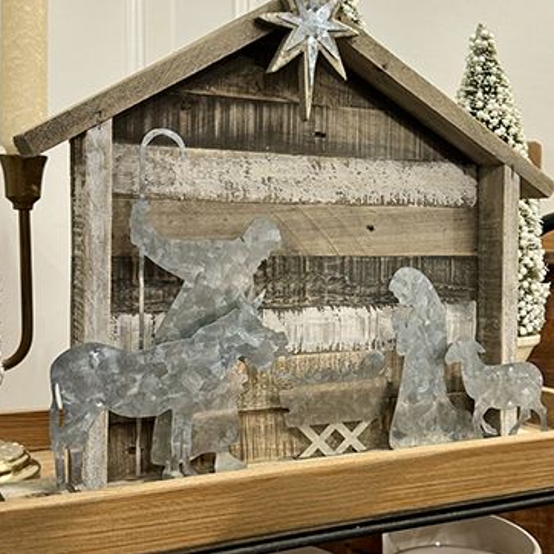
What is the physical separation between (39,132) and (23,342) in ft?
1.03

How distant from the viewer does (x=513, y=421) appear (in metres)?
0.78

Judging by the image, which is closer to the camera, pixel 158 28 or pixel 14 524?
pixel 14 524

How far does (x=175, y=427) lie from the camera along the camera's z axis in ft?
2.14

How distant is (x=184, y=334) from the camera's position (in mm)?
671

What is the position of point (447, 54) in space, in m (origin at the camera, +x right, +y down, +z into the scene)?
(0.27, -0.35, 1.37)

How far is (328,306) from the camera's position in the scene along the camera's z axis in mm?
750

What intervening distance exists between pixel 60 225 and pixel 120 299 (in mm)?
616

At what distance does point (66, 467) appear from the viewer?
64 cm

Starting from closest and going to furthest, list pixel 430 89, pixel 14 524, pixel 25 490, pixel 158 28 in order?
1. pixel 14 524
2. pixel 25 490
3. pixel 430 89
4. pixel 158 28

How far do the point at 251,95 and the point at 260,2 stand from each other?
2.49 ft

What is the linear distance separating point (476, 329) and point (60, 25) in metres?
0.76

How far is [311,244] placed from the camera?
74cm

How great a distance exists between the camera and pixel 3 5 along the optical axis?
82cm

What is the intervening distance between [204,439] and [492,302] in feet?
0.98

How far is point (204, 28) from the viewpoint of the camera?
1428 mm

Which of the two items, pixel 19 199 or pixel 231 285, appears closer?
pixel 231 285

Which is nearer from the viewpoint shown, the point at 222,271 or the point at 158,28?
the point at 222,271

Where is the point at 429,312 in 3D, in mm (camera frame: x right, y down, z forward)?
(132, 31, 757)

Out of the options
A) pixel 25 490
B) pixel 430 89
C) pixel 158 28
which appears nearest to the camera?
pixel 25 490

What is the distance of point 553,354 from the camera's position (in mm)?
1285

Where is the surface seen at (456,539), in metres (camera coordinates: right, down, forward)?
(0.20, 0.29, 0.98)

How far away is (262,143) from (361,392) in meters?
0.23
